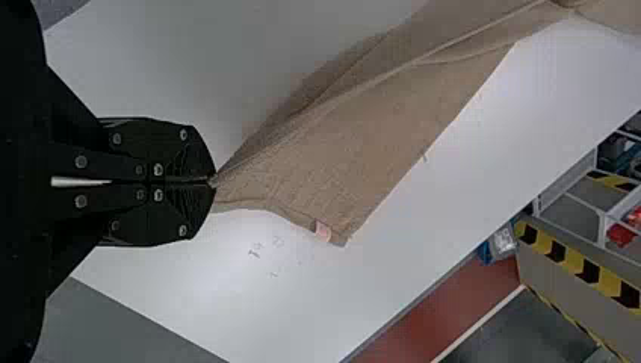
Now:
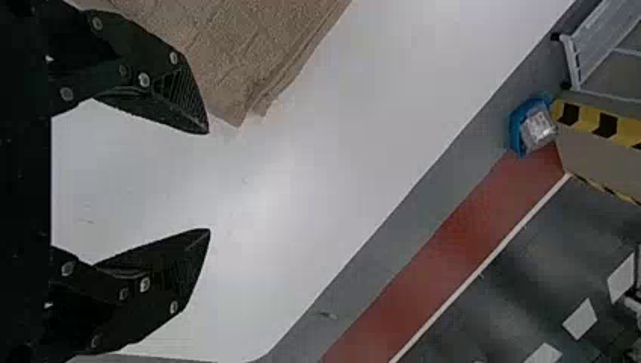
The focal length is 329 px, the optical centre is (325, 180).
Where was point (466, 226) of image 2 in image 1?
[429, 317]
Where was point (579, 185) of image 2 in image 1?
[531, 297]
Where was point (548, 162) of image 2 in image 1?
[507, 272]
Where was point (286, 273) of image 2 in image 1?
[342, 331]
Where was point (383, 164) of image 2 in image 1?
[417, 271]
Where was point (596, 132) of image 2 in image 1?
[549, 255]
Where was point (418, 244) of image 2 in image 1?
[384, 326]
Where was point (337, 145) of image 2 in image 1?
[397, 257]
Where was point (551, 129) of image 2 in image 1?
[513, 244]
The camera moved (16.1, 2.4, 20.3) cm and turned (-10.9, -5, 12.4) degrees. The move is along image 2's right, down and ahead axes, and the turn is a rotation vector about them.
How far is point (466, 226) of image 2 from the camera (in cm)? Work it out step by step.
Match in image 1: (429, 317)
Lens distortion: small
Corrected for the turn = (429, 317) rotated by (10.9, 5, -12.4) degrees = (475, 224)
Parallax in x = 475 − 466 = 9 px, too small to triangulate
Estimated depth ≈ 219.9 cm
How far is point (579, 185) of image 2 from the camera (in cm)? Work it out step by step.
Match in image 1: (531, 297)
Lens distortion: small
Corrected for the turn = (531, 297) rotated by (10.9, 5, -12.4) degrees = (579, 185)
Parallax in x = 579 − 579 = 0 px, too small to triangulate
Estimated depth ≈ 273.7 cm
